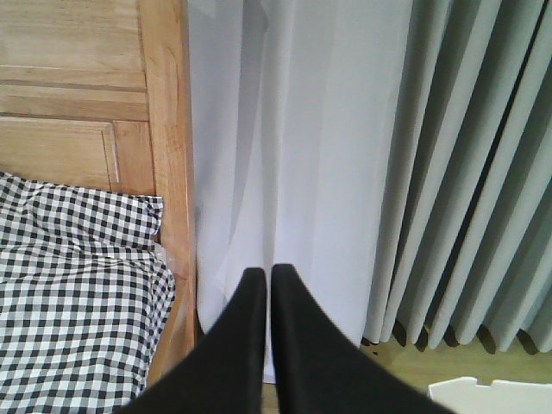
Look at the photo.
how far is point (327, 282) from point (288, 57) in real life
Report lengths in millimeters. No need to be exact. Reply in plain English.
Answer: 513 mm or so.
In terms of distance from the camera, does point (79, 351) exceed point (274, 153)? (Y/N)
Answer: N
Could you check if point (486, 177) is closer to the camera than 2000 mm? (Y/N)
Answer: Y
